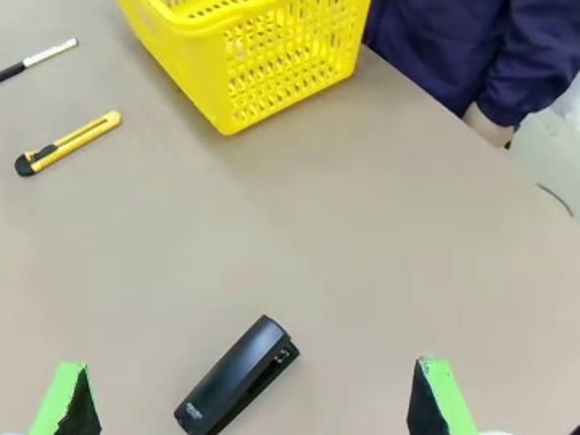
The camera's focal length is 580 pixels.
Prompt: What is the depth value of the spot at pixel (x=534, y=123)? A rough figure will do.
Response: 1.89 metres

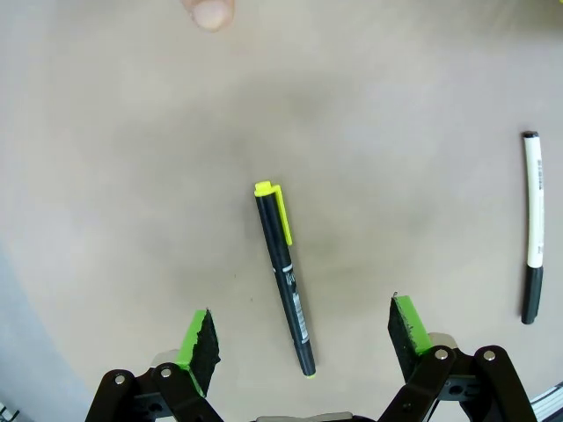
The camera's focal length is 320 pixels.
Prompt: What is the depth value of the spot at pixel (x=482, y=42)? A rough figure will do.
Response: 0.13 metres

